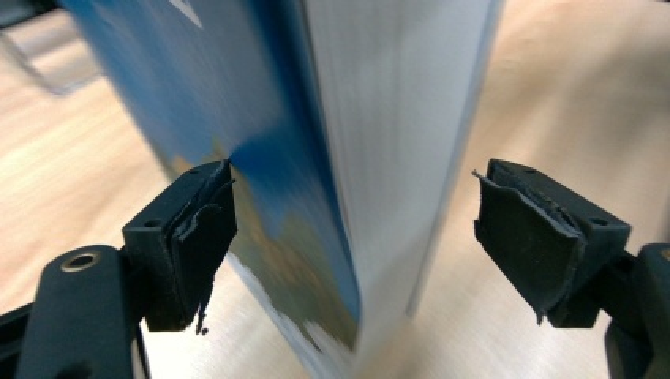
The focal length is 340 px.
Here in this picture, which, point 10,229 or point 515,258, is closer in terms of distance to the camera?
point 515,258

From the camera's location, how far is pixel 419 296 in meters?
0.15

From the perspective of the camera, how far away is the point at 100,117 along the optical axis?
0.26 metres

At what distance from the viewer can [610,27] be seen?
28.6cm

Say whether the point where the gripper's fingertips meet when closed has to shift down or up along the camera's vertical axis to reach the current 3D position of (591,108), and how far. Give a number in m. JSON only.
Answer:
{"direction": "up", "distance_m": 0.049}

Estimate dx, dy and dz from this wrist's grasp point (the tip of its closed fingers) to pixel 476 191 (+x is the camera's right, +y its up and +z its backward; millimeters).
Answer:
(73, -6, -81)

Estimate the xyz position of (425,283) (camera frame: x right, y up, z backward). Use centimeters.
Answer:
(4.2, -4.3, -15.8)

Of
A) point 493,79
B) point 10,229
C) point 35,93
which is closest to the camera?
point 10,229

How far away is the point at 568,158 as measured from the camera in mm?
199

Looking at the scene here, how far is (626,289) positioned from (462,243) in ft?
0.36

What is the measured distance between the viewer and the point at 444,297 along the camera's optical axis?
0.501 ft

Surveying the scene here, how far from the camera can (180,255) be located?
7.2 centimetres

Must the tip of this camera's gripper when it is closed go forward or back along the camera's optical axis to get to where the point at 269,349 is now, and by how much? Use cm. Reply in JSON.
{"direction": "forward", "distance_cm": 3.8}

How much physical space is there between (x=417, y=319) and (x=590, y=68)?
0.773ft

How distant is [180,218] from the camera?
0.07 metres

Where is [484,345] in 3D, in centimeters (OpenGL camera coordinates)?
(6.1, -6.3, -13.9)

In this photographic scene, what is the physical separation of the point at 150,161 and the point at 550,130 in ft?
0.85

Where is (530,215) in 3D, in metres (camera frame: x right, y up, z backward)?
(0.042, -0.005, -0.073)

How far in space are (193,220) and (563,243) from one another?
0.08m

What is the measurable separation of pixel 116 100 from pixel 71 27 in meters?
0.18

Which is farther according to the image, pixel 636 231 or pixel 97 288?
pixel 636 231

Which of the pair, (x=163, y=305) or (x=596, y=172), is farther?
(x=596, y=172)

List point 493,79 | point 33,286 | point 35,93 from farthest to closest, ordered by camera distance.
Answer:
1. point 35,93
2. point 493,79
3. point 33,286

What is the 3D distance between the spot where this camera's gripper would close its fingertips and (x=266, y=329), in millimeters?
86

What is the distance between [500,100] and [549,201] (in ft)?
0.63

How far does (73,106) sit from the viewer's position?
0.909 ft

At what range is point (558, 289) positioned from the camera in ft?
0.22
